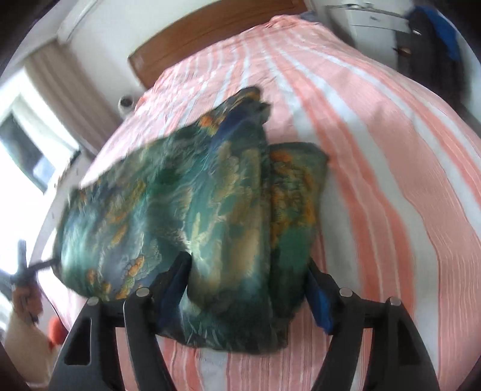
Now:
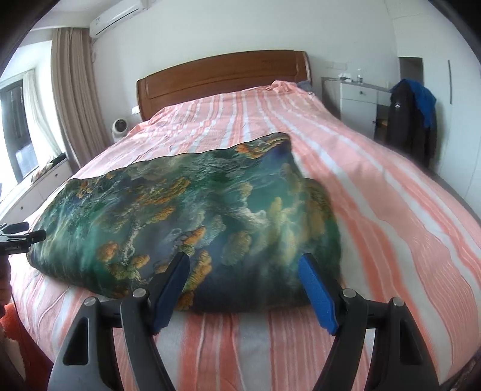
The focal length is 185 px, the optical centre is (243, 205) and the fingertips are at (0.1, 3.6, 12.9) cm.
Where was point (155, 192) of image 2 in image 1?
[118, 203]
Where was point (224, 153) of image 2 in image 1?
[187, 131]
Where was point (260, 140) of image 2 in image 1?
[226, 104]
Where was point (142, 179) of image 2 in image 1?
[115, 184]
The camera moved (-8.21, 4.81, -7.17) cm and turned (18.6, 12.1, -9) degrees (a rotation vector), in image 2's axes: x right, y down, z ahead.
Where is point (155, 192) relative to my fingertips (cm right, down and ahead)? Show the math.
Same point in image 1: (118, 203)
Lens distortion: too large to triangulate
Depth by eye ≈ 22.0 cm
Right of the camera ≈ -11.4 cm
Down from the camera ≈ -1.8 cm
From the fingertips = (right, down, depth) - fingertips = (-11.4, -1.8, 22.0) - (0.1, 3.6, 12.9) = (-11.5, -5.4, 9.1) cm
Between the fingers? no
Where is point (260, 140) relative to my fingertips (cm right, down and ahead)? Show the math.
Same point in image 1: (226, 104)
Lens distortion: large, but it mostly cancels out here
Without the rotation = (226, 104) rotated by (-18.6, -12.1, 9) degrees = (200, 166)
Shift in x = 200 - 260 = -60 px
Pixels from centre = 200 - 243 = -43 px
Depth = (focal length × move right - pixels from centre × move ahead) / shift = (185 × (-8.21) - (-43) × (-7.17)) / (-60) = (-1518.85 - 308.31) / (-60) = -1827.16 / (-60) = 30.5 cm
Right of the camera ≈ 2.9 cm
Down from the camera ≈ -11.2 cm
From the fingertips = (right, down, depth) - fingertips = (2.9, -11.2, 30.5) - (0.1, 3.6, 12.9) = (2.8, -14.8, 17.6) cm
Between the fingers? no
